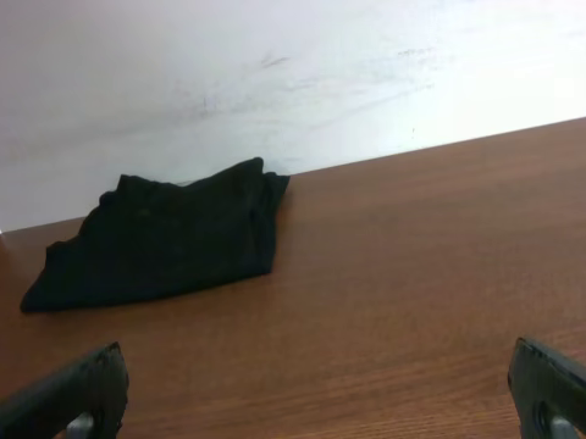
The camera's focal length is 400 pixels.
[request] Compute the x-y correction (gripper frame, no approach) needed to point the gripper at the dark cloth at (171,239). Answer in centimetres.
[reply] 18.6 centimetres left; 16.4 centimetres down.
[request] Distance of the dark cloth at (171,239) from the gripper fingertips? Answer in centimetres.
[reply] 43.5 centimetres.
